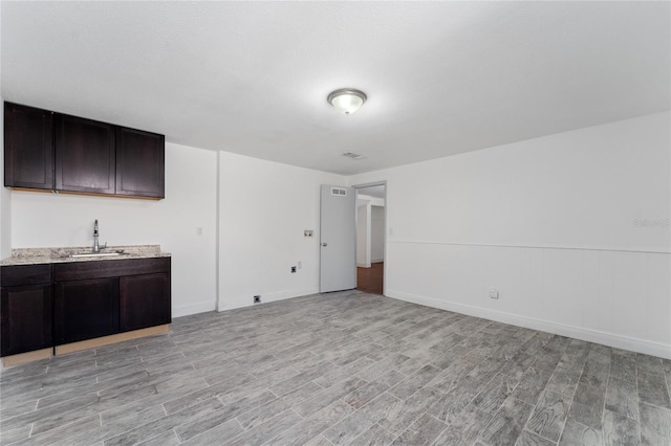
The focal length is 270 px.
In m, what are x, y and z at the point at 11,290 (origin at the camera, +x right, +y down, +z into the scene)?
(-3.00, 0.63, 2.54)

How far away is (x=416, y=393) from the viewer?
2174 millimetres

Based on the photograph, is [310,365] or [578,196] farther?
[578,196]

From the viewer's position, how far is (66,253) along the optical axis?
10.4ft

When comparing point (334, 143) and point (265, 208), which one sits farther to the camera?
point (265, 208)

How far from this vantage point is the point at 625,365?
2615mm

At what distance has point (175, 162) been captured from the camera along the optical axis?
4.02 metres

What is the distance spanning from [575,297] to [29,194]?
640 centimetres

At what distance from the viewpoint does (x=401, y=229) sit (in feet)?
17.1

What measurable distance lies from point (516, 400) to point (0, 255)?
4719mm

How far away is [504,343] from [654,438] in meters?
1.38

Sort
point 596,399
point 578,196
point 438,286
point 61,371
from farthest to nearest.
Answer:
1. point 438,286
2. point 578,196
3. point 61,371
4. point 596,399

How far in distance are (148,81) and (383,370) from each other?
3.23 m

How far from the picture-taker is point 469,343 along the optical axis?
10.2 feet

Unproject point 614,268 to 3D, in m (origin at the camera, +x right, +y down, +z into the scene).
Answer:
(3.13, 0.51, 3.07)

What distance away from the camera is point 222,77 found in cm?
221

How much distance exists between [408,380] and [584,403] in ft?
4.18

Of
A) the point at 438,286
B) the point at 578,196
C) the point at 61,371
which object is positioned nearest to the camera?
the point at 61,371

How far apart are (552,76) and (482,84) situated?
19.6 inches

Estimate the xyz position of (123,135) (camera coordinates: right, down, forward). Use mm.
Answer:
(-2556, -1054, 3303)

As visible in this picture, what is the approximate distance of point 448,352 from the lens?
9.49 ft

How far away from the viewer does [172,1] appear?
57.8 inches

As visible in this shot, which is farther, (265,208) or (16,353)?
(265,208)
